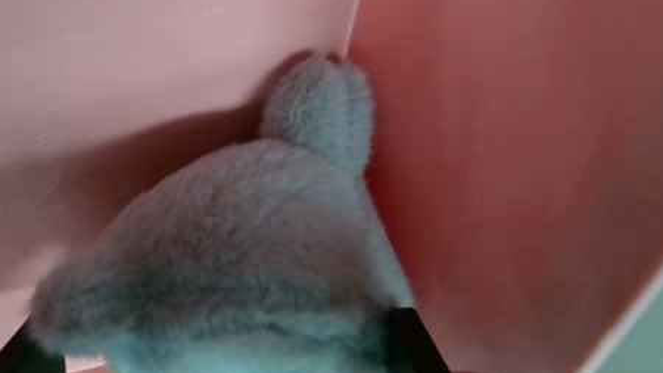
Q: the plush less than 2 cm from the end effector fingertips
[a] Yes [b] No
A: [b]
